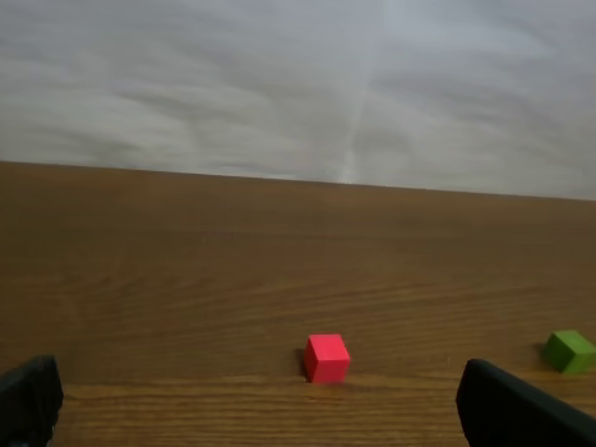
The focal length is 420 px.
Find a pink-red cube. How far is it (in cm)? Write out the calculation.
Position in the image: (327, 358)
Opposite edges: (326, 335), (326, 382)
Size in pixels = 382 − 335 = 47 px
Physical size ≈ 3.5 cm
Depth = focal length × physical size ÷ size in pixels = 420 × 3.5 ÷ 47 = 31.3 cm
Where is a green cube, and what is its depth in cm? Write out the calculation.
Position in the image: (572, 351)
Opposite edges: (555, 370), (581, 335)
Size in pixels = √((581 − 555)² + (370 − 335)²) = 44 px
Physical size ≈ 3.9 cm
Depth = focal length × physical size ÷ size in pixels = 420 × 3.9 ÷ 44 = 37.2 cm
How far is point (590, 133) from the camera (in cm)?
69.5
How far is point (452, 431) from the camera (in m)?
0.30
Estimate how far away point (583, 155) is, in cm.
71.6
